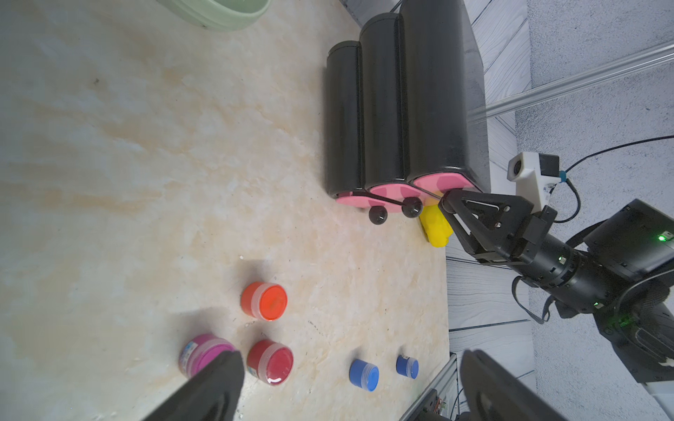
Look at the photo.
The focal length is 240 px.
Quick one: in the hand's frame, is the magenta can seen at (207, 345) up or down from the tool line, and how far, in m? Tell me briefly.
You'd move 0.08 m down.
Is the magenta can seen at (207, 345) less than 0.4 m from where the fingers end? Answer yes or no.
yes
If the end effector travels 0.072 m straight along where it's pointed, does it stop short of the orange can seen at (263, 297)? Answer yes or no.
yes
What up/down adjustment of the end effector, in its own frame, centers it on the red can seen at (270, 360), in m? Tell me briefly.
It's 0.12 m down in the gripper's frame.
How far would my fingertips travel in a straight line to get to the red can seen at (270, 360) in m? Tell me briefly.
Approximately 0.15 m.
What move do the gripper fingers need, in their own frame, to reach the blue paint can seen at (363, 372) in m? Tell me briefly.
That's 0.03 m right, 0.25 m down and 0.15 m forward.
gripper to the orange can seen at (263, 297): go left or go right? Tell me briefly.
Hmm, left.
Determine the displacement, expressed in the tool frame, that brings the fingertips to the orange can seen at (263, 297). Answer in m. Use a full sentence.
Move the gripper 0.07 m left, 0.07 m down and 0.10 m forward.
